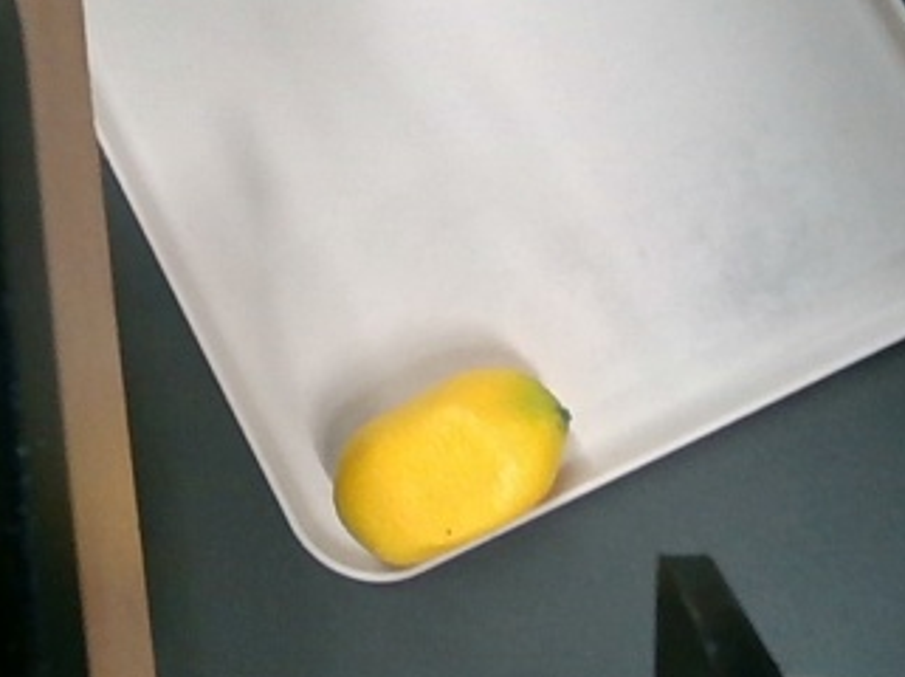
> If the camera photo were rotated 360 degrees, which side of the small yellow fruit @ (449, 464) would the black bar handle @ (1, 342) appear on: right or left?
Left
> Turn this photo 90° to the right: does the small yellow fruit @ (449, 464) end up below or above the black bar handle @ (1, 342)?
Below
